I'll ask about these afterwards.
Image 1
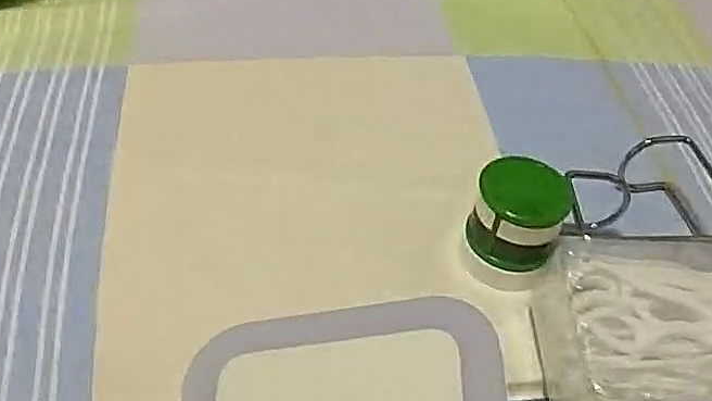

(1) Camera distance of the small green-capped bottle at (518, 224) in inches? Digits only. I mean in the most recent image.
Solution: 9.4
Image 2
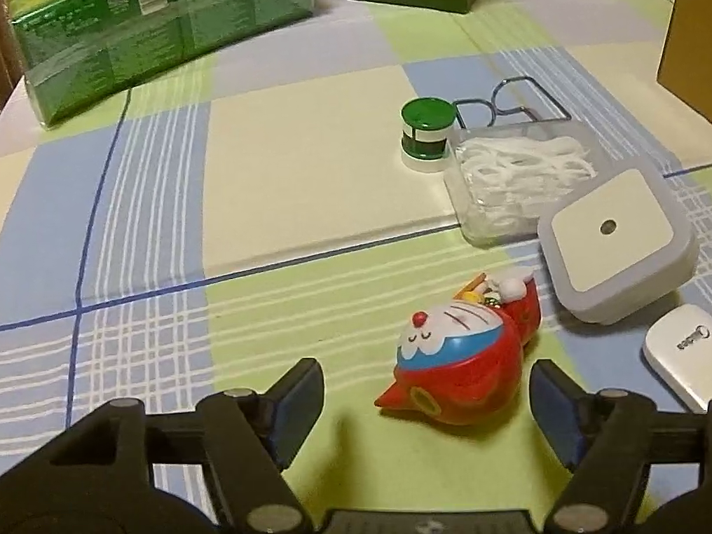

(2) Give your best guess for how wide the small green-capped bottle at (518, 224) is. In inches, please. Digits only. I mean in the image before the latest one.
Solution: 1.1
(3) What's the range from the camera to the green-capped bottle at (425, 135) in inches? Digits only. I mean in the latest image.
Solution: 10.9
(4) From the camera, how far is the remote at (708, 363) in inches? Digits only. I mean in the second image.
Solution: 7.6
